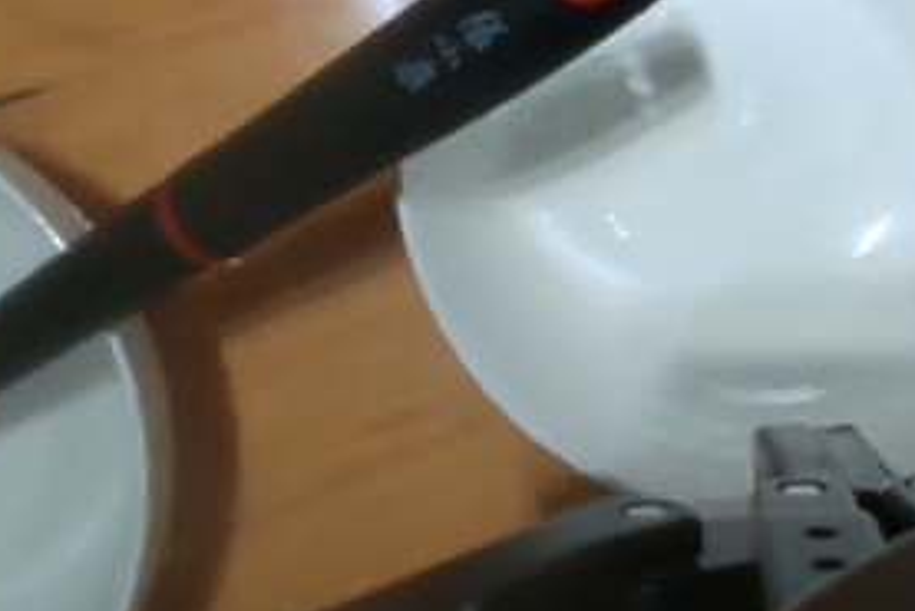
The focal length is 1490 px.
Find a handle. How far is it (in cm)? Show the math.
Pixel: (510, 18)
Opposite edges: (251, 124), (307, 213)
Size in the image = sqrt((307 - 251)^2 + (213 - 124)^2) = 105 px
Real size ≈ 2.1 cm
Distance = focal length * real size / size in the image = 1490 * 2.1 / 105 = 29.8 cm
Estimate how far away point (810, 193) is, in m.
0.41
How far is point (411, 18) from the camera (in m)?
0.28
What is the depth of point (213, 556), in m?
0.42
